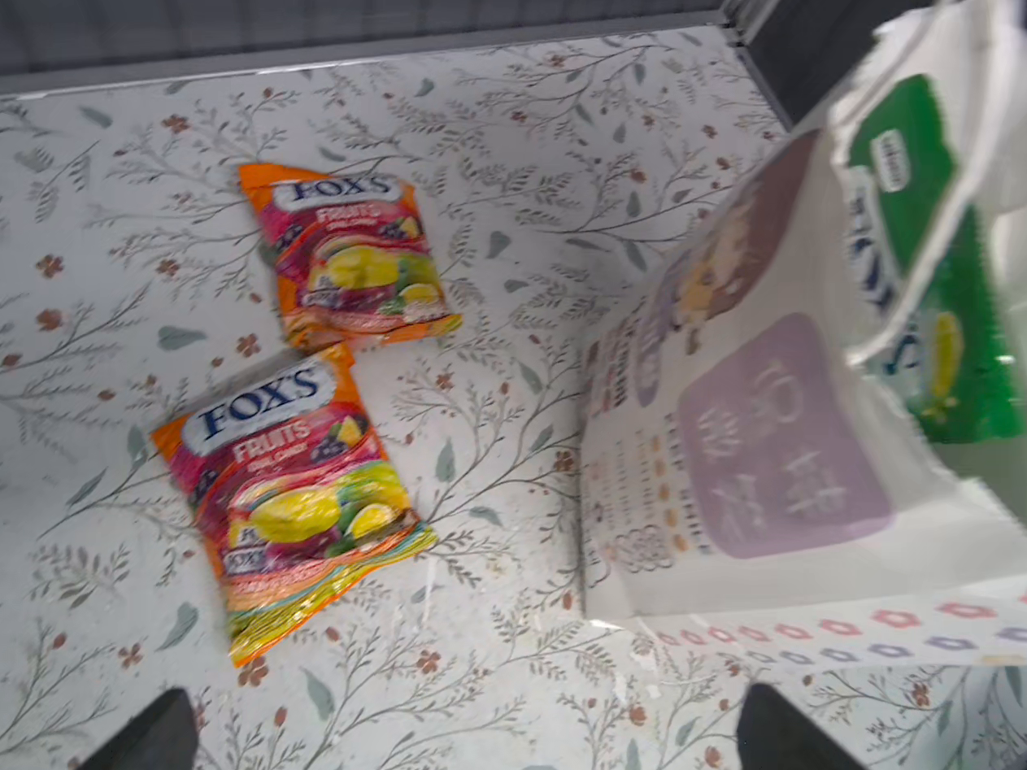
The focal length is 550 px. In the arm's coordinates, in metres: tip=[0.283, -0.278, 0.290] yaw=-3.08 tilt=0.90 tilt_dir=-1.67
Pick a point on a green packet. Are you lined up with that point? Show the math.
Green packet: pixel (945, 367)
Going straight down, the gripper lands at: (371, 685)
Error right in the picture ≈ 0.192 m
Error up in the picture ≈ 0.102 m
Picture right, in the arm's axes = (cos(yaw), sin(yaw)) = (cos(-3.08), sin(-3.08)) = (-0.998, -0.062)
Picture up, in the arm's axes = (-sin(yaw), cos(yaw)) = (0.062, -0.998)
Move = error right * picture right + error up * picture up = 0.192 * (-0.998, -0.062) + 0.102 * (0.062, -0.998) = (-0.185, -0.114) m
New position = tip + move = (0.283, -0.278) + (-0.185, -0.114) = (0.098, -0.392) m
Length of the move = sqrt((-0.185)^2 + (-0.114)^2) = 0.217 m
Lined up (within 0.02 m)? 0.217 >= 0.02, so no
